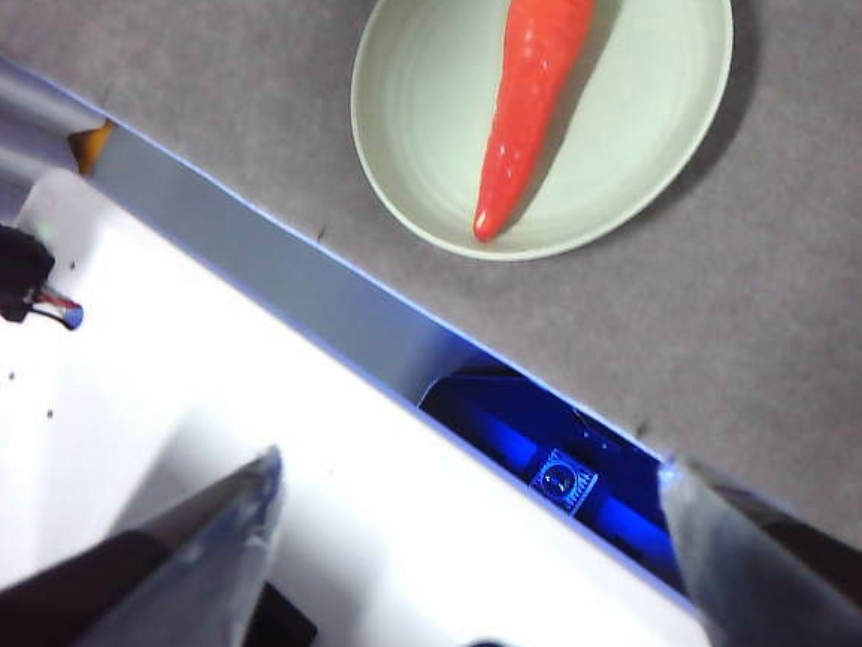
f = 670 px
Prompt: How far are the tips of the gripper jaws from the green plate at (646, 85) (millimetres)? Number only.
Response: 268

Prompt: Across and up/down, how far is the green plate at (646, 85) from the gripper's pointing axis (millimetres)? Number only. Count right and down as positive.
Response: 85, -68

